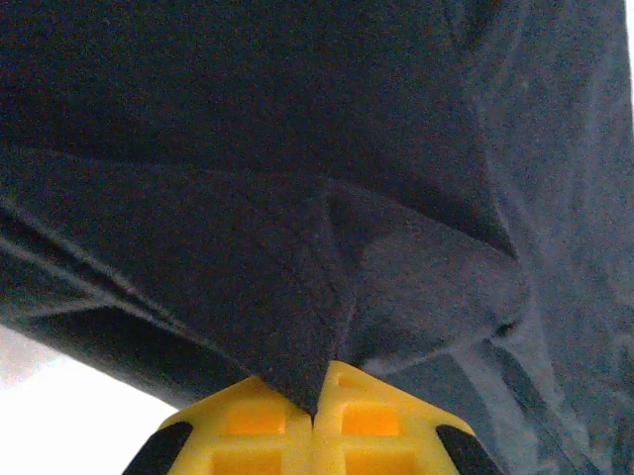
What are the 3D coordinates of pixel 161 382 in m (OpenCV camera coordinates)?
(-0.041, 0.039, 0.107)

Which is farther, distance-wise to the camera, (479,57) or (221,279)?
(479,57)

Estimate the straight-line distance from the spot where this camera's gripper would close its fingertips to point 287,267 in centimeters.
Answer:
2.8

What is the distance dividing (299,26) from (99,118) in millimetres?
56

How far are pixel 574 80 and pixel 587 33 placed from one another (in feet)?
0.059

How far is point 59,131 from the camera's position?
0.085 meters

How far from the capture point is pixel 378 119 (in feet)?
0.389

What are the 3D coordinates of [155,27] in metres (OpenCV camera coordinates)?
(-0.036, -0.049, 0.089)

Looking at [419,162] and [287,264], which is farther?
[419,162]

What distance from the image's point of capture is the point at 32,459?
94 mm

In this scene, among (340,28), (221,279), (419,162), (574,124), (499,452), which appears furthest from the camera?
(499,452)

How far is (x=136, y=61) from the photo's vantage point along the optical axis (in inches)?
3.51

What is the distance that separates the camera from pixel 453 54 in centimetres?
13.0

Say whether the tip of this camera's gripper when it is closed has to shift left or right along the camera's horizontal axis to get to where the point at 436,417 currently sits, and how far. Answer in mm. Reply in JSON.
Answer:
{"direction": "right", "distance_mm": 21}

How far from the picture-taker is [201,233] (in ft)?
0.285

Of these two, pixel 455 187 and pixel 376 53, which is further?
pixel 455 187

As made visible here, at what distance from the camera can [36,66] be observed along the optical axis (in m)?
0.081

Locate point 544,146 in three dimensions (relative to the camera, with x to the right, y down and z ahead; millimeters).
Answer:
(103, -41, 170)

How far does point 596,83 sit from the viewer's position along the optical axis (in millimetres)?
170

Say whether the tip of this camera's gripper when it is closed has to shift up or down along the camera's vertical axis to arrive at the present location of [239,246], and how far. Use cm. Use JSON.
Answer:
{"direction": "up", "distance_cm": 3.3}

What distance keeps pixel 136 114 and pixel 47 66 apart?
0.062 ft

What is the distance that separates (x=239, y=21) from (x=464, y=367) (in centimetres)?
16.7

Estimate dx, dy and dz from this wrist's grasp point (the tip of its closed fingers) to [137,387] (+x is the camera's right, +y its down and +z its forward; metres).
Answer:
(-0.047, 0.005, 0.010)

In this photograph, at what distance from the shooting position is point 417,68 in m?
0.122

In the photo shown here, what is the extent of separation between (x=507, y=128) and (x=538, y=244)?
2.62 inches

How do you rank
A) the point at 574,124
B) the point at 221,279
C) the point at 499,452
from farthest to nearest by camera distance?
1. the point at 499,452
2. the point at 574,124
3. the point at 221,279
